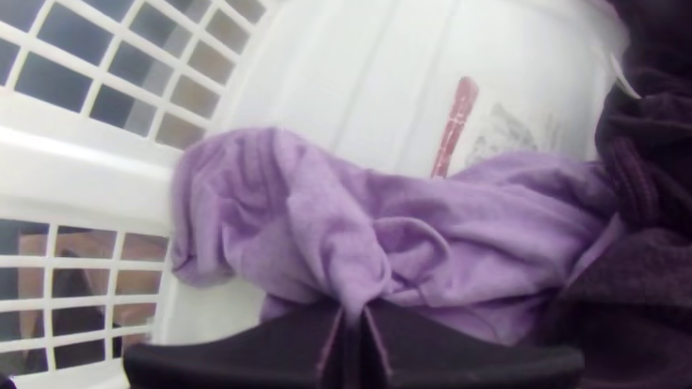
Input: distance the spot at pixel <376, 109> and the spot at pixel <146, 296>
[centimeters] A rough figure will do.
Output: 17 cm
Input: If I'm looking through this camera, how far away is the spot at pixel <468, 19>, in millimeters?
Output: 176 mm
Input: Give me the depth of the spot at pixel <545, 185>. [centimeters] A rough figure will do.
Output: 12 cm
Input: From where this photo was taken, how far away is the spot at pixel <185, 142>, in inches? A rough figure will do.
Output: 6 in
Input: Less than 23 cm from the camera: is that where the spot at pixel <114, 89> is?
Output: Yes
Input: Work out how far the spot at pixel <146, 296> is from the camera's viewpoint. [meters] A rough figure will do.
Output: 0.16 m
